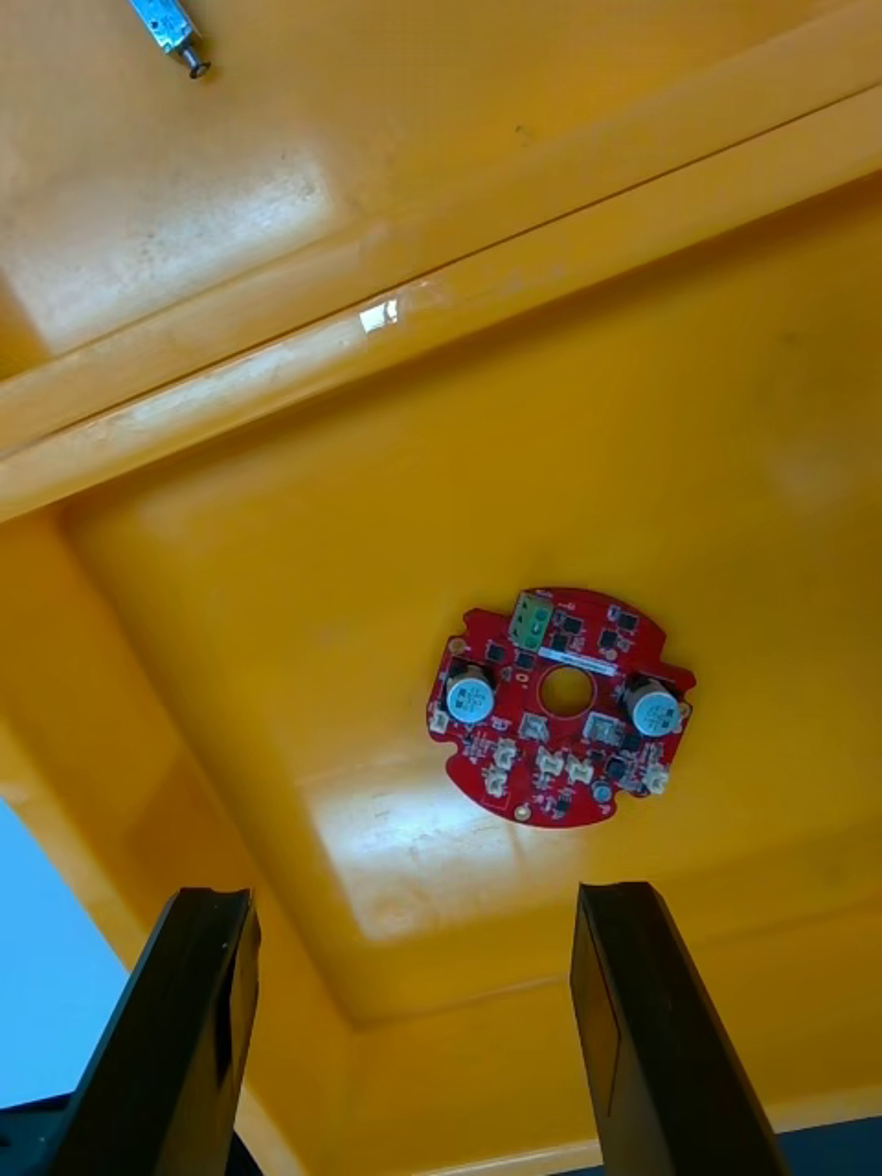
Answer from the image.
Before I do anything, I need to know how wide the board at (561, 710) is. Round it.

9 centimeters.

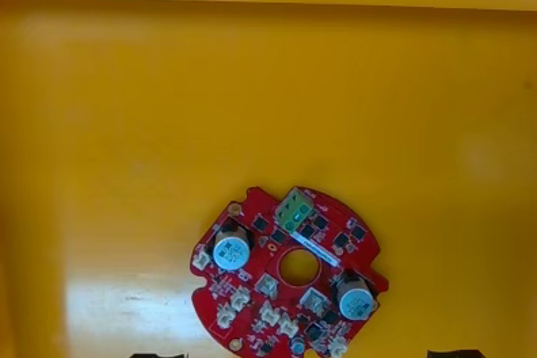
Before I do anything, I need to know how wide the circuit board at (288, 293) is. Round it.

9 centimeters.

